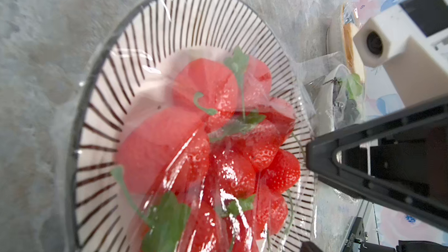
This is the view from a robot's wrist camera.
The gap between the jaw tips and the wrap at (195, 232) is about 1.2 centimeters.
